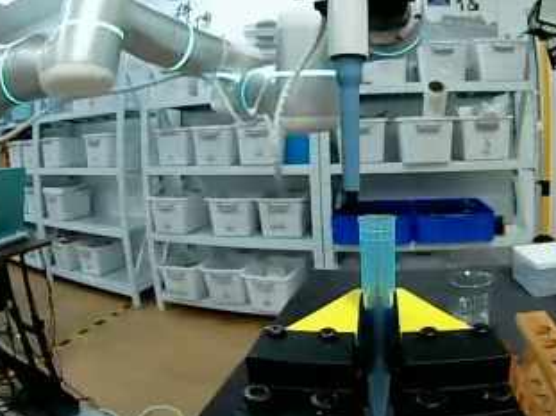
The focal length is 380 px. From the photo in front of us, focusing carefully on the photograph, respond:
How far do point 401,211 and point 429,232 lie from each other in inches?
16.98

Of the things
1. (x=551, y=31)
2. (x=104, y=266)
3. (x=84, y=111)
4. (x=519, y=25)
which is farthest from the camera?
(x=104, y=266)

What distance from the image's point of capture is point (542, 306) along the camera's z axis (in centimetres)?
49.1

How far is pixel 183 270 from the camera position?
2.32 meters

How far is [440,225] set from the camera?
175.2 centimetres

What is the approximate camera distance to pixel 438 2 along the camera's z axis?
208.9cm

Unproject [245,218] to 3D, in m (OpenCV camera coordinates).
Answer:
(-0.191, 0.064, 2.221)

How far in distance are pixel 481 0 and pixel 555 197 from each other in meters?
1.45

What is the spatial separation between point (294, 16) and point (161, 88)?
2081mm

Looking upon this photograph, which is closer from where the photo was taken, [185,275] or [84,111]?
[185,275]

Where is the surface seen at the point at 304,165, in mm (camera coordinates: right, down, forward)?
(144, -232, 2037)

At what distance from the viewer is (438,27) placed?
211.8 cm

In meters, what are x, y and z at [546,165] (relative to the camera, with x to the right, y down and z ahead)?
(1.307, -0.185, 1.510)

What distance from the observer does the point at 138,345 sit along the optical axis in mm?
2001

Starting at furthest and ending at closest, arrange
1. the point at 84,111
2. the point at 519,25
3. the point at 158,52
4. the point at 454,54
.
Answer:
the point at 84,111 > the point at 519,25 > the point at 454,54 > the point at 158,52

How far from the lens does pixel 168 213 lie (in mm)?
2342

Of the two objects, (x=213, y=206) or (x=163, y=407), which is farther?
(x=213, y=206)

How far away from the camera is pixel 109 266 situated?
2.87 m

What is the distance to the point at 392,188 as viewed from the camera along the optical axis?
7.839 ft

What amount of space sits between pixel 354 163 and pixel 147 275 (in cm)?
277.2

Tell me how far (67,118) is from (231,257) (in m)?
1.75

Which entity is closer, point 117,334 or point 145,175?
point 117,334

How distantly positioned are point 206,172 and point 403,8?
6.521ft
